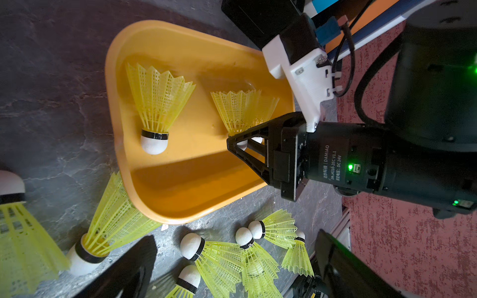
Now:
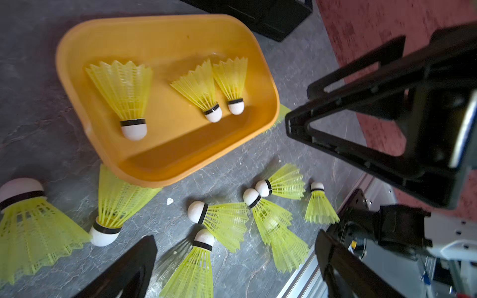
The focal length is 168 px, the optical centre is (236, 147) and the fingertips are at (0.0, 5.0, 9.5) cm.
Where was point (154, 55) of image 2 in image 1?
[196, 67]
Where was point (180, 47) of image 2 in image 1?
[222, 68]
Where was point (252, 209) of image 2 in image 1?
[242, 251]
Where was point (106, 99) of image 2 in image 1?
[136, 101]
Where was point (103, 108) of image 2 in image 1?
[127, 107]
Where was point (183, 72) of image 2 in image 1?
[214, 91]
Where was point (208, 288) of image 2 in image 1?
out of view
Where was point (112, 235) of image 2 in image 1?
[94, 265]
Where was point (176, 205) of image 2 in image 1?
[169, 233]
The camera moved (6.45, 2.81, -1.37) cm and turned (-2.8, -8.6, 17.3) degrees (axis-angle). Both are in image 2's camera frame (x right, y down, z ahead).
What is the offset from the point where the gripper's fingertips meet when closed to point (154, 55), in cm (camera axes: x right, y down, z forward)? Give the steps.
Same point in image 1: (196, 67)
Lens distortion: small
Without the rotation = (196, 67) rotated by (2.8, 8.6, -17.3) degrees = (198, 72)
Disparity in x = 198 - 154 = 44 px
Pixels from centre = 198 - 236 = -38 px
Depth = (focal length × move right - pixels from centre × move ahead) / disparity = (168 × 6.45 - (-38) × (-1.37)) / 44 = (1083.6 - 52.06) / 44 = 1031.54 / 44 = 23.4 cm
Right of the camera ≈ -11.4 cm
Down from the camera ≈ -12.2 cm
From the fingertips = (right, down, depth) - fingertips = (-11.4, -12.2, 23.4) - (0.0, 5.0, 9.5) = (-11.4, -17.2, 13.9) cm
Would the fingertips close on that exact spot? no
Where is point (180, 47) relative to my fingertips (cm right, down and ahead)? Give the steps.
Same point in image 1: (222, 68)
Lens distortion: small
Without the rotation = (222, 68) rotated by (2.8, 8.6, -17.3) degrees = (222, 63)
Disparity in x = 222 - 180 = 42 px
Pixels from centre = 222 - 236 = -14 px
Depth = (focal length × move right - pixels from centre × move ahead) / disparity = (168 × 6.45 - (-14) × (-1.37)) / 42 = (1083.6 - 19.18) / 42 = 1064.42 / 42 = 25.3 cm
Right of the camera ≈ -8.4 cm
Down from the camera ≈ -14.3 cm
From the fingertips = (right, down, depth) - fingertips = (-8.4, -14.3, 25.3) - (0.0, 5.0, 9.5) = (-8.4, -19.3, 15.8) cm
Would the fingertips close on that exact spot? no
